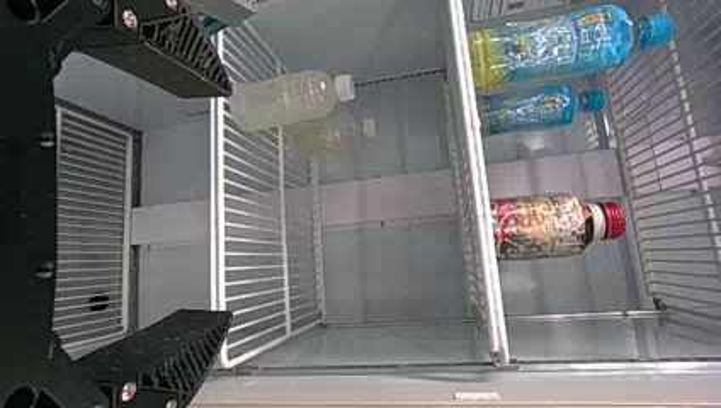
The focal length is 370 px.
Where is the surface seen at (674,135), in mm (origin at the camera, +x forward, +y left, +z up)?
(493, -415, 91)

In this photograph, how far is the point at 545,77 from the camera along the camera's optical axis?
1.291 ft

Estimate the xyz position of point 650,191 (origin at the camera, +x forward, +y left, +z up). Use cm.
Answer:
(59.8, -46.4, 1.8)

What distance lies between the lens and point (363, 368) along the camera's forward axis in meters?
0.38

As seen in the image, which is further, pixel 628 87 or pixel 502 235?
pixel 628 87

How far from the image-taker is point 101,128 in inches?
31.69

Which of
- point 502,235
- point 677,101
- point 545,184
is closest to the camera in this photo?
point 502,235

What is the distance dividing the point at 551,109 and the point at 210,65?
0.50 meters

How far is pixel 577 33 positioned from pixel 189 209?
0.75 meters

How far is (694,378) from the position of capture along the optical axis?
0.28 meters

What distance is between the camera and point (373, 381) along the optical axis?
34.8cm

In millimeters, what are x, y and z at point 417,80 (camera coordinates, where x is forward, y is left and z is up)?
(737, -102, 243)

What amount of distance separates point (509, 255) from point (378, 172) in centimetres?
41.2

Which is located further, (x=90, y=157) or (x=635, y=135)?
(x=90, y=157)

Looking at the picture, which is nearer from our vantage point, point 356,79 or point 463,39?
point 463,39

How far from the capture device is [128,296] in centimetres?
79.0

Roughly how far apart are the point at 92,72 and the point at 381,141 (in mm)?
523

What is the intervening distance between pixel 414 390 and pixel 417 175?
44.4 centimetres

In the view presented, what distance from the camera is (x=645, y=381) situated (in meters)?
0.28

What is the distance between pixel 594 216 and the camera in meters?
0.36

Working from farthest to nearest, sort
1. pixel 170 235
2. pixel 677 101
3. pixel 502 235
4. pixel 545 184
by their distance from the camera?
pixel 170 235, pixel 545 184, pixel 677 101, pixel 502 235

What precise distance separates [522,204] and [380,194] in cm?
37.5

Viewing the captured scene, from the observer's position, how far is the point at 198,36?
0.14m
